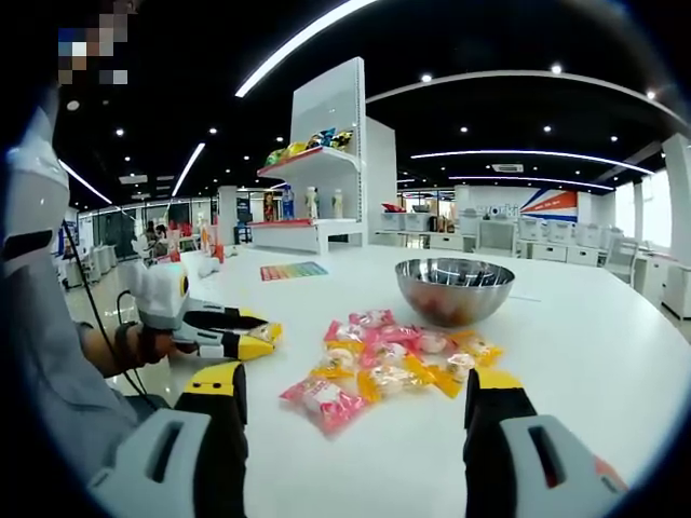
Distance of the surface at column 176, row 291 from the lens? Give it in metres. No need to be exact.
0.20 m, roughly.
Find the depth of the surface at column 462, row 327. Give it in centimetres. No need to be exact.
Estimated at 32 cm.
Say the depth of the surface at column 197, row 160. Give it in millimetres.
Around 4264 mm.
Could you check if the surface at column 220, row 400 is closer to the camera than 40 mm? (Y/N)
N
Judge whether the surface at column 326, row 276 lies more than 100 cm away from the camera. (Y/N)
N
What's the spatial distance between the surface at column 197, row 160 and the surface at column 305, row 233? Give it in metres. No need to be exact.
I get 5.41 m.
